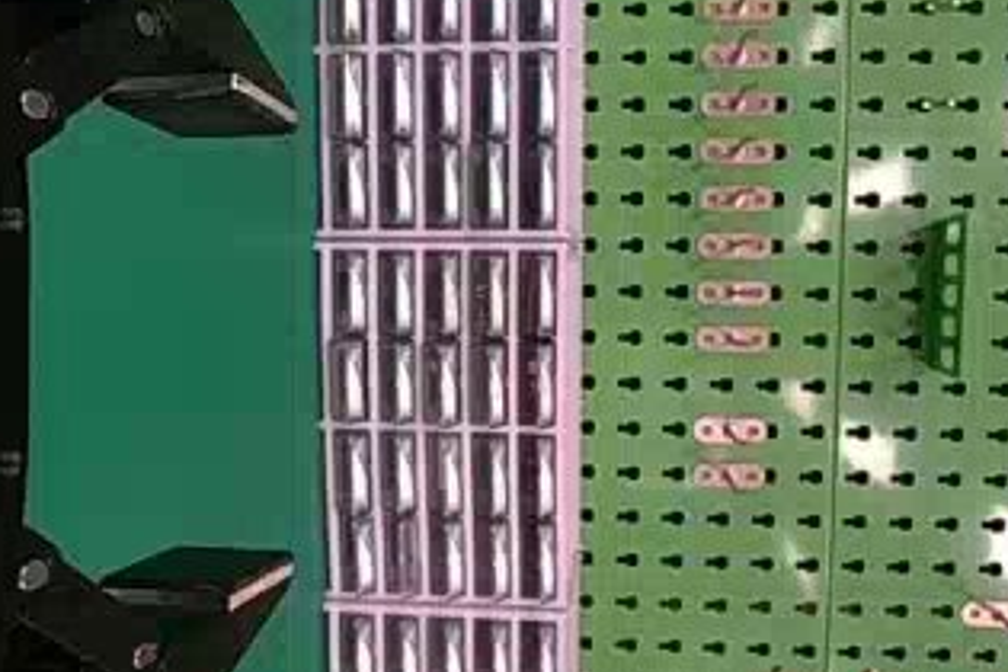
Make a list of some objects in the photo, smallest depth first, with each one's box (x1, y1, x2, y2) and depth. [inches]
shiny metal part: [534, 51, 557, 141], 23.1 in
shiny metal part: [438, 51, 464, 141], 23.4 in
shiny metal part: [387, 54, 416, 141], 23.4 in
shiny metal part: [330, 141, 371, 230], 23.7 in
shiny metal part: [486, 342, 509, 426], 23.8 in
shiny metal part: [531, 346, 557, 426], 23.8 in
shiny metal part: [333, 339, 368, 422], 24.0 in
shiny metal part: [381, 253, 416, 336], 24.0 in
shiny metal part: [333, 253, 371, 333], 24.1 in
shiny metal part: [390, 342, 416, 422], 24.1 in

